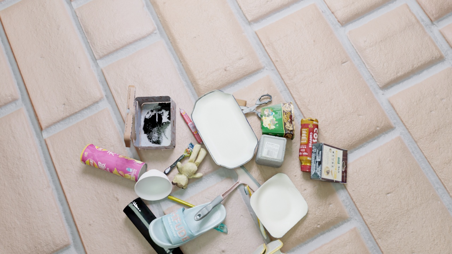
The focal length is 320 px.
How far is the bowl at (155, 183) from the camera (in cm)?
106.2
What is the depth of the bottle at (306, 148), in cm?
106.2
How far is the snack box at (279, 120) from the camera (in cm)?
105.7
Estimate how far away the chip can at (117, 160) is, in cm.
108.7
